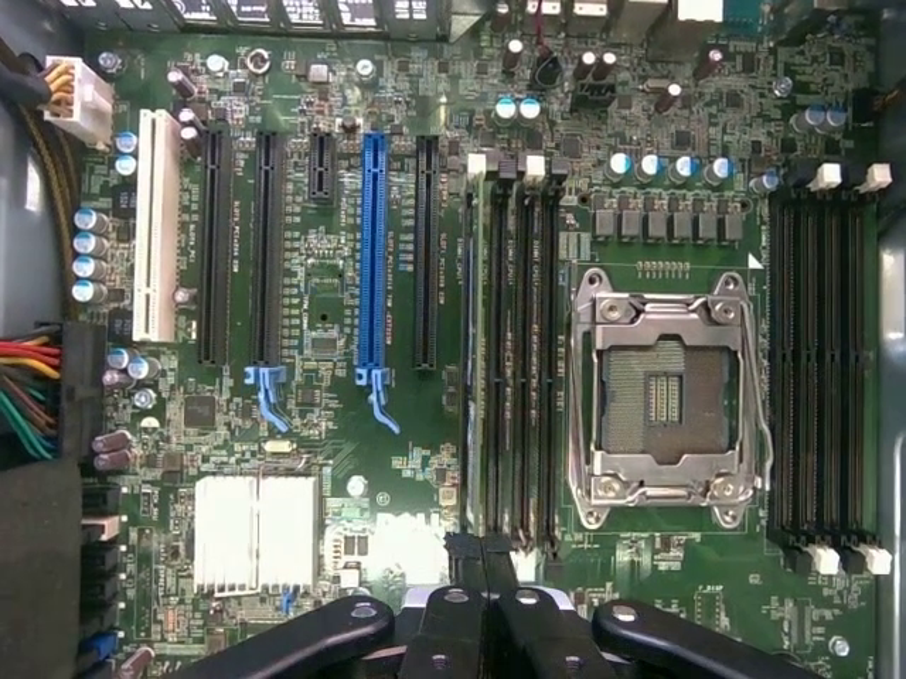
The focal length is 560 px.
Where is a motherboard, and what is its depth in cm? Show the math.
Location: (524, 279)
Endpoints: (108, 336), (876, 339)
Size in the image = √((876 − 108)² + (339 − 336)²) = 768 px
Actual size ≈ 30.7 cm
Depth = focal length × actual size ÷ size in the image = 560 × 30.7 ÷ 768 = 22.4 cm
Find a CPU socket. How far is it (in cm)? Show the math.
Location: (661, 381)
Endpoints: (670, 294), (670, 505)
Size in the image = 505 − 294 = 211 px
Actual size ≈ 8.3 cm
Depth = focal length × actual size ÷ size in the image = 560 × 8.3 ÷ 211 = 22.0 cm
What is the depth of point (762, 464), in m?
0.221
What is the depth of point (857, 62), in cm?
23.1
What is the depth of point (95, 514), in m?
0.210
